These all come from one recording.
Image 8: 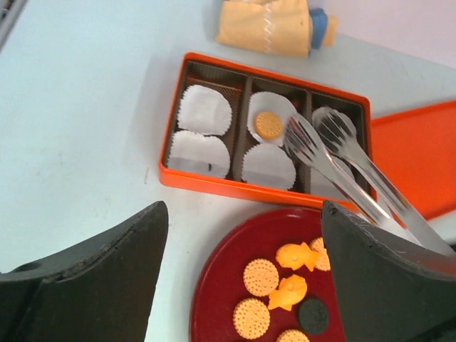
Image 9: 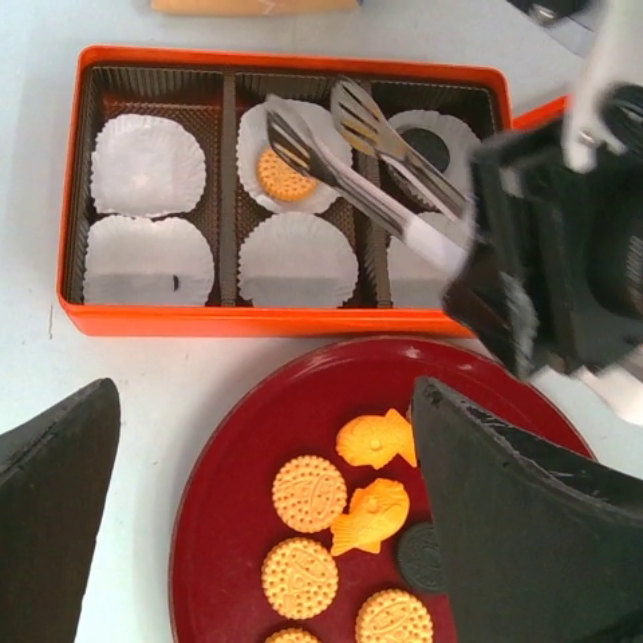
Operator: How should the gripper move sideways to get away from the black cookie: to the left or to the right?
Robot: Left
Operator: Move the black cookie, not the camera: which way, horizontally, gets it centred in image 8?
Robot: Left
